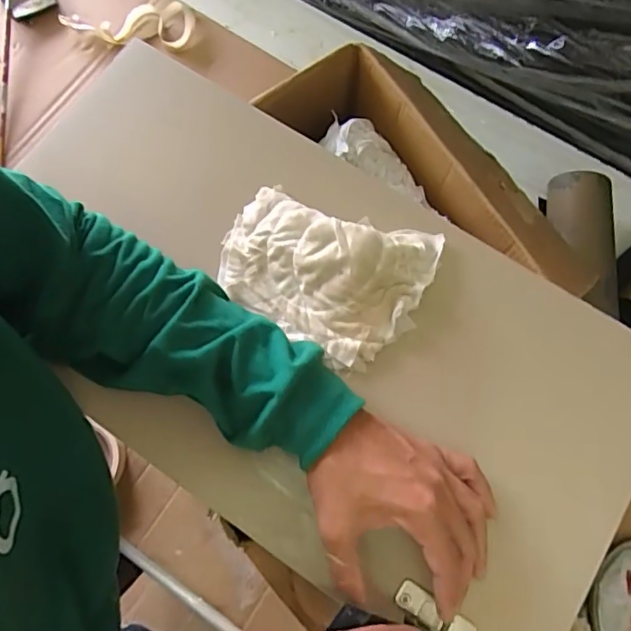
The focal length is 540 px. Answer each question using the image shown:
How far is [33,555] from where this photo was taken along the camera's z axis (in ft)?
1.452

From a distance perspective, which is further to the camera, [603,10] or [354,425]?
[603,10]

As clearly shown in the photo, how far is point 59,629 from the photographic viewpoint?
48.5 cm

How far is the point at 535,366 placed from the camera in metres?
0.435

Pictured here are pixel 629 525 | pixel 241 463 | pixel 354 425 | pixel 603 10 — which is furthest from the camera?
pixel 629 525

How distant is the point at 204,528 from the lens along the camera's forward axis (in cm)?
65.2

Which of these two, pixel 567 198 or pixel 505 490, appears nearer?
pixel 505 490

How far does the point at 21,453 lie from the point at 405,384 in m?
0.290

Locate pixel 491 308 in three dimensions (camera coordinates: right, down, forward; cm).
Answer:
(14.8, -0.6, 45.3)

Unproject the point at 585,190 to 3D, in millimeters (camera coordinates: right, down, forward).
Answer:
(333, -153, 650)

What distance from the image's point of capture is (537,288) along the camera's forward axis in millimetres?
455

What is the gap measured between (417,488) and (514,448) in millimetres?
104

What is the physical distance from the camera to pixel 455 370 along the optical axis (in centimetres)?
44.4

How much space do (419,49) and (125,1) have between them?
1.455ft

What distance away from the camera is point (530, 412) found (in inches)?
16.97

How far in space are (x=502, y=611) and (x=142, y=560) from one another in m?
0.416

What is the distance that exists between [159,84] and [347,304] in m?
0.322

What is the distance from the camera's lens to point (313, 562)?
42.5cm

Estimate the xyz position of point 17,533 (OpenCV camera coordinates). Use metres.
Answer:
(-0.216, 0.157, 0.414)

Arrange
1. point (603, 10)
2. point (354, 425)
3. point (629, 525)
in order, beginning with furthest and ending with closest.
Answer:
1. point (629, 525)
2. point (603, 10)
3. point (354, 425)

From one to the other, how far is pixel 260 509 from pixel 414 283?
0.218 metres

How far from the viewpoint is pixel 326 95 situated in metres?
0.568
